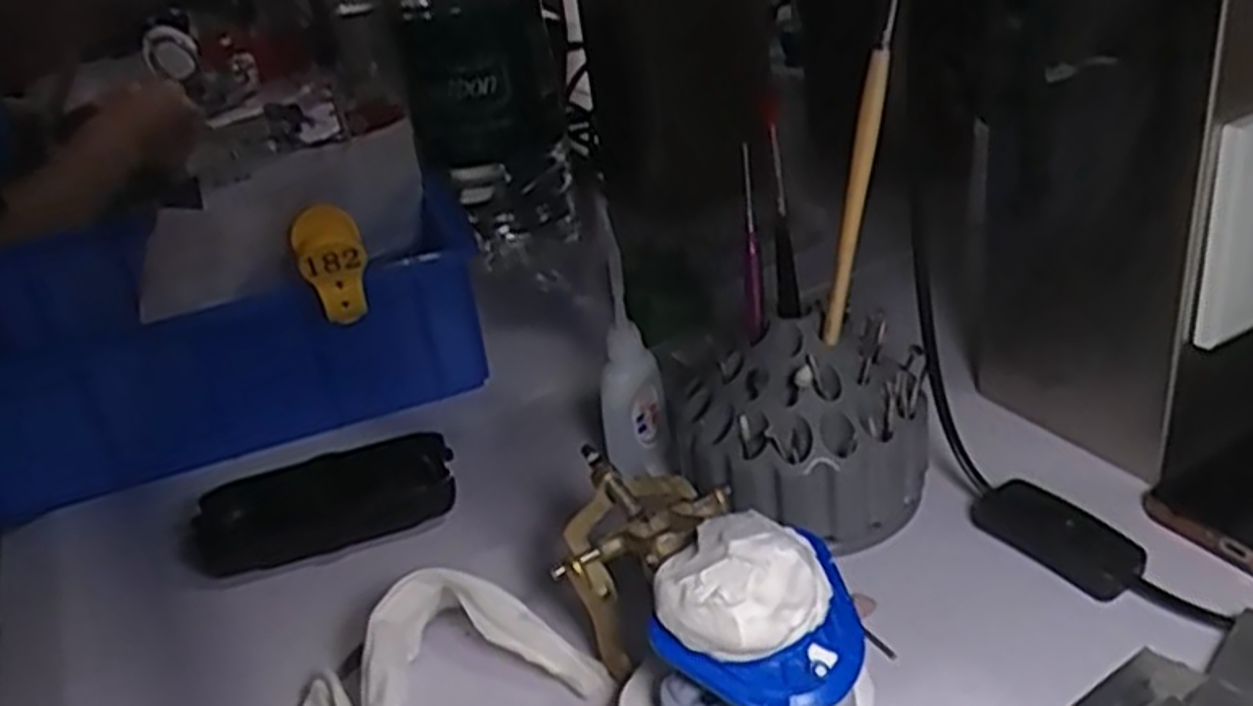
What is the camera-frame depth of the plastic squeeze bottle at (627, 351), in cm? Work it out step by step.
Edges: (603, 198), (638, 475)
Actual span across the view ~ 12.7 cm
Span in pixels = sqrt((638 - 603)**2 + (475 - 198)**2) = 279 px
Focal length ~ 1010 px
Depth = focal length * actual span / span in pixels = 1010 * 12.7 / 279 = 46.0 cm
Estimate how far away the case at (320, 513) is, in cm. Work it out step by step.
Edges: (186, 541), (451, 470)
Actual span across the view ~ 12.7 cm
Span in pixels = sqrt((451 - 186)**2 + (541 - 470)**2) = 274 px
Depth = focal length * actual span / span in pixels = 1010 * 12.7 / 274 = 46.8 cm
